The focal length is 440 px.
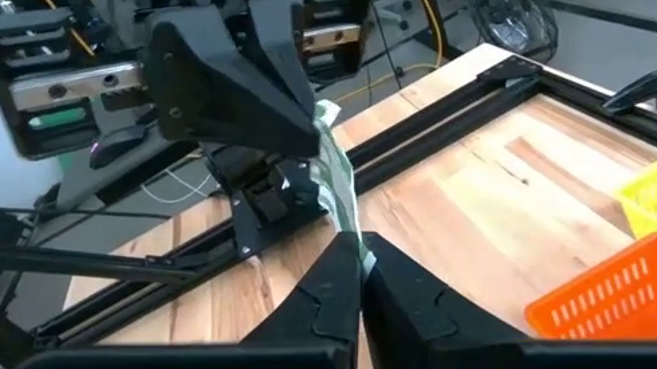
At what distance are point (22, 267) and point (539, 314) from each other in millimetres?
502

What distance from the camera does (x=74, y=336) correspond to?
1.793 feet

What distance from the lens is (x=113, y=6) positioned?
21.9 cm

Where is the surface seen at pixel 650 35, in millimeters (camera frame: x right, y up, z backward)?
(1369, 633, -1830)

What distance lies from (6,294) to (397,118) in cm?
279.0

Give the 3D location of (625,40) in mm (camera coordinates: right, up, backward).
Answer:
(1290, 624, -1873)

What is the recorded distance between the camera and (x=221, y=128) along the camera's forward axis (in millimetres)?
183

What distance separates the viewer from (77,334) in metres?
0.548

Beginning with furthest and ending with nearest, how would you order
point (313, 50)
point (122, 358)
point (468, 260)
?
point (468, 260), point (313, 50), point (122, 358)

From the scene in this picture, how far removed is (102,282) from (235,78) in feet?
1.915

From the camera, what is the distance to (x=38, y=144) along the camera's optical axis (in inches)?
7.02

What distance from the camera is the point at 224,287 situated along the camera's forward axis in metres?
0.524

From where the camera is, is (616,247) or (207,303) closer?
(616,247)

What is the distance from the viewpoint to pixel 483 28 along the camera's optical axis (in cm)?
186.4

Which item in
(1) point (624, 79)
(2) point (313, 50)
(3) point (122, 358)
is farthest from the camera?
(1) point (624, 79)

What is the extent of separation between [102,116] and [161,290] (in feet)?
1.328

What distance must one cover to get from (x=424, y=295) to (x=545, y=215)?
39.3 centimetres

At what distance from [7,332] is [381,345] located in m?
0.593

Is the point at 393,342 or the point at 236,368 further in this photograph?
the point at 393,342

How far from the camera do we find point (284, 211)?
54.0cm

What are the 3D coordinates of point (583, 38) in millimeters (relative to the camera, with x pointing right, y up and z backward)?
(1192, 683, -2012)

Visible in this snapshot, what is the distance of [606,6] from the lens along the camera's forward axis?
213.2cm
